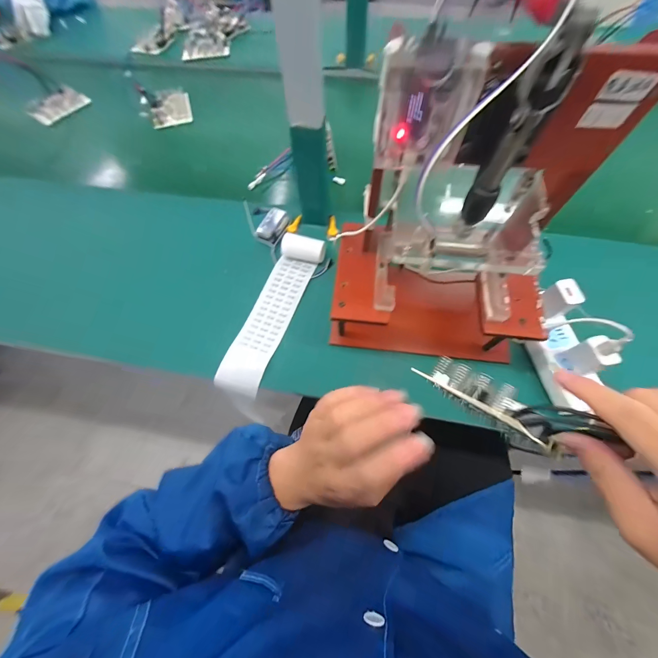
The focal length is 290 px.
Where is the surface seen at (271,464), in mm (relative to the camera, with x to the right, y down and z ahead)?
(-57, 135, 286)

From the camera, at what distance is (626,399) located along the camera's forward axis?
163 mm

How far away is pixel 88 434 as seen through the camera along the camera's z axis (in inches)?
45.69

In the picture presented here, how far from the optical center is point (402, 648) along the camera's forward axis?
0.236 m

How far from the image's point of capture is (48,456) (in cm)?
110.5

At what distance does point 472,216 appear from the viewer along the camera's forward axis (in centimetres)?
26.3

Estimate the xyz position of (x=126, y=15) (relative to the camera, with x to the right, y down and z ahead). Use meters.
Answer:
(-0.767, -1.187, 1.089)

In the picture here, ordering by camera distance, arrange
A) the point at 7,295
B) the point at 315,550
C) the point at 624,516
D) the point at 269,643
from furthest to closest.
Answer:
the point at 7,295, the point at 315,550, the point at 269,643, the point at 624,516

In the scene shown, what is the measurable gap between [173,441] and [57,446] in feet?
1.331

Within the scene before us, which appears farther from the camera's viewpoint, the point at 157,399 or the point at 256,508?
the point at 157,399

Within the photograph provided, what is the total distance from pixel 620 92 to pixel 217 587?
0.497 m

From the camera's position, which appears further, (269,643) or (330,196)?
(330,196)

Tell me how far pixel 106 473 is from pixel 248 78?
1.427 meters

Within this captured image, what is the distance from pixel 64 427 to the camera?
3.756 ft

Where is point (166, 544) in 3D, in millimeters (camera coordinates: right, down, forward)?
(-154, 205, 274)

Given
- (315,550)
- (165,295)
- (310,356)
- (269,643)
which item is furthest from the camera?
(165,295)

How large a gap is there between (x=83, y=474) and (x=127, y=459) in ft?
0.500

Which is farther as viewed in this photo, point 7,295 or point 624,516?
point 7,295

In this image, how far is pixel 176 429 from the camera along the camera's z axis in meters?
1.242

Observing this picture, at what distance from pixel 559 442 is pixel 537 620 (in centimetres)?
112.8

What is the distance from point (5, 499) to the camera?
105.1cm

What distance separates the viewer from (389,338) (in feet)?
1.475

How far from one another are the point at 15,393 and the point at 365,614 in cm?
145.3
